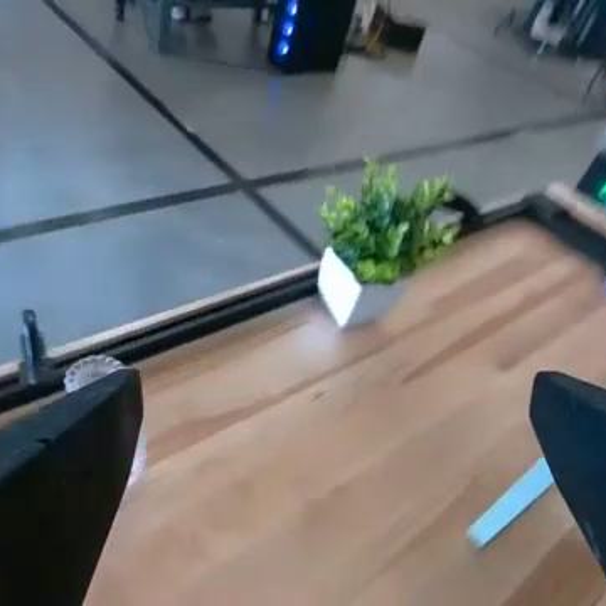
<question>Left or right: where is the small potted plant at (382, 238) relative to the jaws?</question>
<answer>right</answer>
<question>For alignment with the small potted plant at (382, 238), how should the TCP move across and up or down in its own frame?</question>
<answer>right 7.7 cm, down 5.4 cm</answer>
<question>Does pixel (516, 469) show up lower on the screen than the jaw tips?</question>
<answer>yes</answer>
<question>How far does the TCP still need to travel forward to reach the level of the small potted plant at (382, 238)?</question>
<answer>39.0 cm</answer>
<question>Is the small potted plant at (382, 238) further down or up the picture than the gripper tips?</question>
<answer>up</answer>
